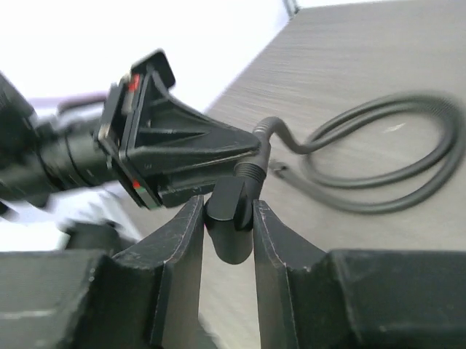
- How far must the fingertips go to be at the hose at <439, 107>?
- Around 371 mm.
